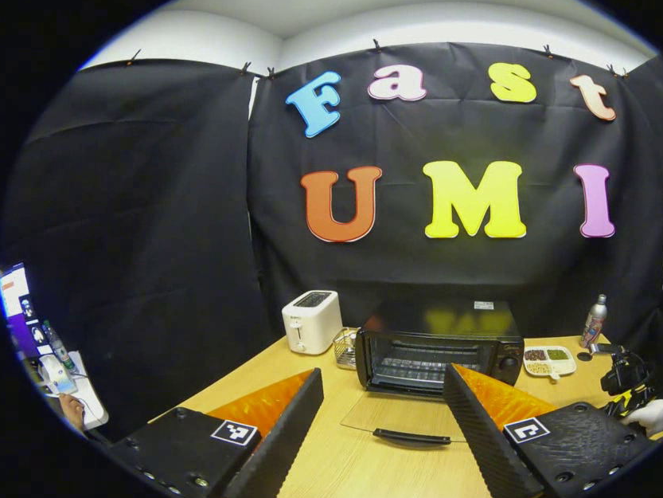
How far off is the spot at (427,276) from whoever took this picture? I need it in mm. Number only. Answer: 734
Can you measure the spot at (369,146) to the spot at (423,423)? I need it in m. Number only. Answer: 0.904
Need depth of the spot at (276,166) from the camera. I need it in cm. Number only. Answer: 91.7
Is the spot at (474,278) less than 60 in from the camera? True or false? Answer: true
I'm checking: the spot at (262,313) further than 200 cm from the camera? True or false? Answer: false
